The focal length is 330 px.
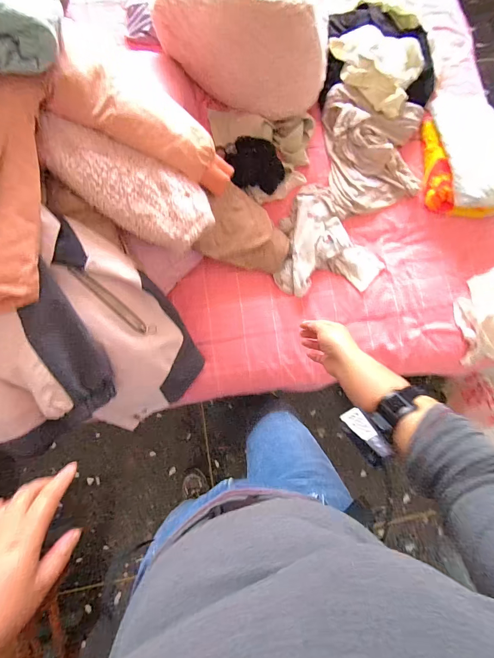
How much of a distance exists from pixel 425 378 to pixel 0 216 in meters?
1.01

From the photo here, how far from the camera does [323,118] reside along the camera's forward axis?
2.466 feet

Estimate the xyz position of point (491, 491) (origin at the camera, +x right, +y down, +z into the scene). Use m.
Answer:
(0.218, 0.145, 0.295)

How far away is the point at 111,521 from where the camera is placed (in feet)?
3.57

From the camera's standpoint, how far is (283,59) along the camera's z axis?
629 millimetres

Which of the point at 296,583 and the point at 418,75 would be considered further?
the point at 418,75

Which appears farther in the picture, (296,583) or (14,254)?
(14,254)

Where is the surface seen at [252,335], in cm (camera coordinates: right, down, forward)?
(1.1, 1.4, 70.3)

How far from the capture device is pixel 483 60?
1462 millimetres

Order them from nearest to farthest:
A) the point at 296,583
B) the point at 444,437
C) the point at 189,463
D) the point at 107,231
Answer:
the point at 296,583 → the point at 444,437 → the point at 107,231 → the point at 189,463

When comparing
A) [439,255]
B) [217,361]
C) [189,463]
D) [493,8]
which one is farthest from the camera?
[493,8]

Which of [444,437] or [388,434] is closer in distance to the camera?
[444,437]

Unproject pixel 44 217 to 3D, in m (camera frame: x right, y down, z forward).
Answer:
(-0.293, -0.162, 0.478)

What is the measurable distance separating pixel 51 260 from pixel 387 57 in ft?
2.58

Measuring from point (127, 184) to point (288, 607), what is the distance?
0.55 m

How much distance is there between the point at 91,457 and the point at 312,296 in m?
0.92

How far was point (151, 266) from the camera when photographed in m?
0.62

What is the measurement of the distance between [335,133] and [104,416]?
762 millimetres

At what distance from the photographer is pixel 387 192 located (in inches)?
29.32

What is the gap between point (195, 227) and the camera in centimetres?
55.6

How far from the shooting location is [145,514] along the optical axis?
43.59 inches

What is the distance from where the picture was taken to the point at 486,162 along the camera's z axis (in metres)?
0.74

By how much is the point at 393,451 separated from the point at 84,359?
0.46 metres
